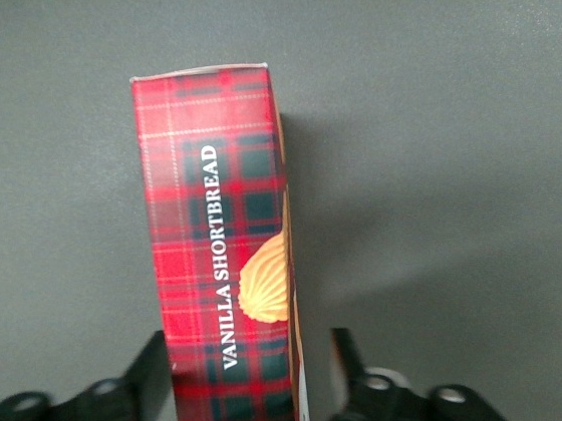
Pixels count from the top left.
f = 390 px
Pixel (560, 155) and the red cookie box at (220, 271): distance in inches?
7.8 inches.
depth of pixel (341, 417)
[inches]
3.5 inches.
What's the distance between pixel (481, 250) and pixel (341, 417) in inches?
6.3 inches.
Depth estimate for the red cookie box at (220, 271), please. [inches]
4.4 inches.
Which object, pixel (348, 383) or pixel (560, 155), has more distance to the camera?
Pixel (560, 155).
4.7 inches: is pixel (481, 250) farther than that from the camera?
Yes.
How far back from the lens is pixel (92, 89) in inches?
8.4 inches.
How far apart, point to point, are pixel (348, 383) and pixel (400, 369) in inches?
4.8 inches.
